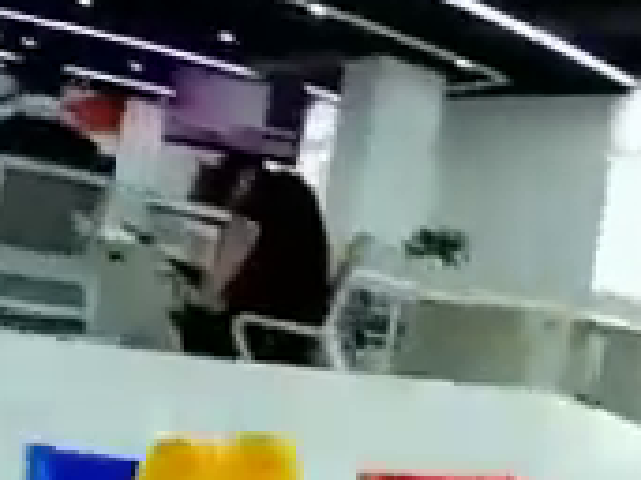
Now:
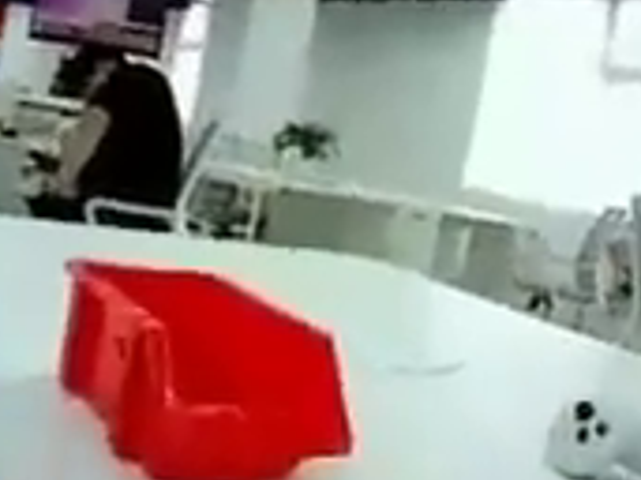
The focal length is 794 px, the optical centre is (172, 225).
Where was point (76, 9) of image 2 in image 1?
[213, 113]
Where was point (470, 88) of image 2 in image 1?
[596, 186]
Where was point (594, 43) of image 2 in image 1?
out of view
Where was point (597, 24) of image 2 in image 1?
out of view
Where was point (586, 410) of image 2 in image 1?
out of view
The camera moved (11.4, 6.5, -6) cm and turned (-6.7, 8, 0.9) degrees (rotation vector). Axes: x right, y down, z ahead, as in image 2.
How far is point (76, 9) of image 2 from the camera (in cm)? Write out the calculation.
Same point in image 1: (213, 113)
Lens distortion: too large to triangulate
Depth by eye ≈ 326.1 cm
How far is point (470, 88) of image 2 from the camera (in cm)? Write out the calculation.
Same point in image 1: (596, 186)
Lens distortion: too large to triangulate
Depth by eye ≈ 542.3 cm
